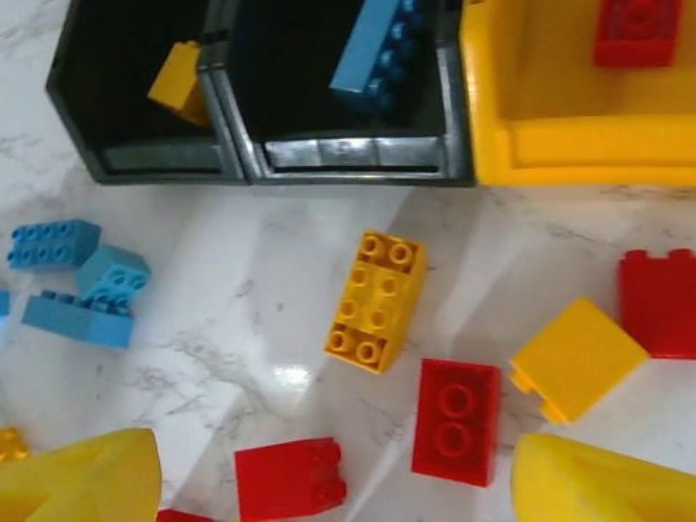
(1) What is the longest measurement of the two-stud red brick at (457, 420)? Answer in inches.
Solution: Probably 1.9 in.
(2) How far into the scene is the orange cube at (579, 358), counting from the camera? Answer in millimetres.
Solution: I'd say 209 mm.
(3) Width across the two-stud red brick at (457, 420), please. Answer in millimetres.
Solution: I'd estimate 34 mm.
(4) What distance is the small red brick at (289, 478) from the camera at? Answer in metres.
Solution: Depth: 0.246 m.
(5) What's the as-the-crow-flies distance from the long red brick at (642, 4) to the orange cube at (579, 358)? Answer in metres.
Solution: Just about 0.153 m.
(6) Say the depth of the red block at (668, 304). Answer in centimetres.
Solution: Maybe 21.4 cm.
